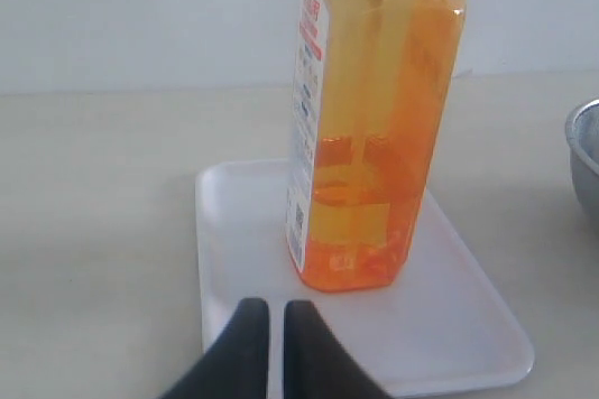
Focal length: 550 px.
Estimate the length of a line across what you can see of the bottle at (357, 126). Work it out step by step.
Real span ≈ 8.6 cm
Edges: (293, 122), (436, 133)
Apparent span = √((436 − 293)² + (133 − 122)²) = 143 px
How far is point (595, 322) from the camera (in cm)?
36.5
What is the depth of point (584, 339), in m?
0.353
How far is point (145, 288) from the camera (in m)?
0.385
